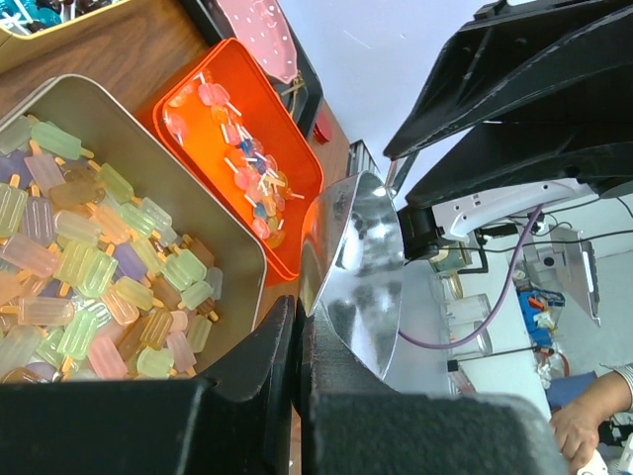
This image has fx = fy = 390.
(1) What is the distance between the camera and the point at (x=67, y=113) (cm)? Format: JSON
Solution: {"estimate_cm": 23.2}
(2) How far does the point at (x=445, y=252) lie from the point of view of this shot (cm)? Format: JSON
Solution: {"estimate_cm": 112.0}
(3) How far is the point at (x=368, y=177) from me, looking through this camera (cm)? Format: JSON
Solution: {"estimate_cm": 16.5}
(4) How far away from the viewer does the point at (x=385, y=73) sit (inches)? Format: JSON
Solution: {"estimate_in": 29.7}
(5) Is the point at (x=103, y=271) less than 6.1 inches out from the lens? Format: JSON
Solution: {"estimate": false}
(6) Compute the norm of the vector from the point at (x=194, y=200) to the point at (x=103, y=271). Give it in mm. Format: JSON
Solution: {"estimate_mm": 77}
